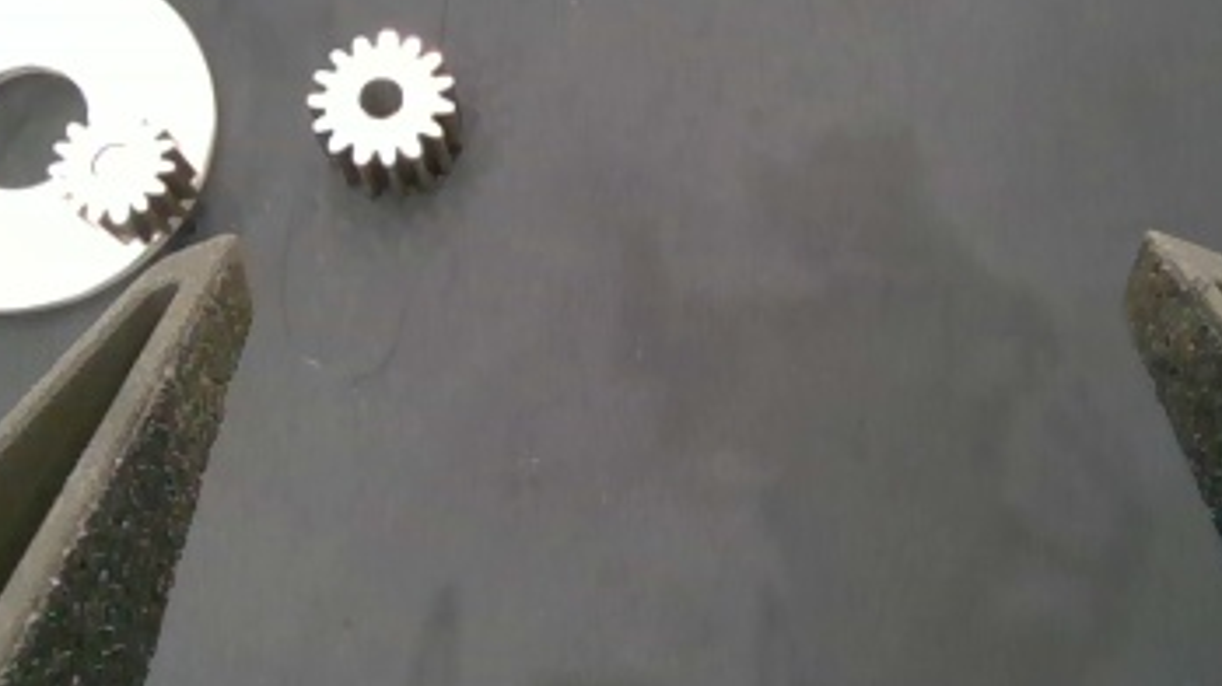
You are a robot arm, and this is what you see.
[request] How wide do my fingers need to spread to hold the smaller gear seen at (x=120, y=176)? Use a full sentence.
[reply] The true width of the smaller gear seen at (x=120, y=176) is 4.7 centimetres.
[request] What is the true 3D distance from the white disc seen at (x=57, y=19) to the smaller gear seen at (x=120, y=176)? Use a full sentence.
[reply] The smaller gear seen at (x=120, y=176) lies at a distance from the white disc seen at (x=57, y=19) of about 8.8 centimetres.
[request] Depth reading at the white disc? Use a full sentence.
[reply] The white disc appears at a camera distance of 42.0 centimetres.
